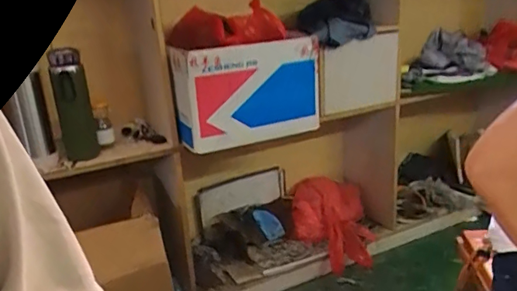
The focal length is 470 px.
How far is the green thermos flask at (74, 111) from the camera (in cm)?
117.0
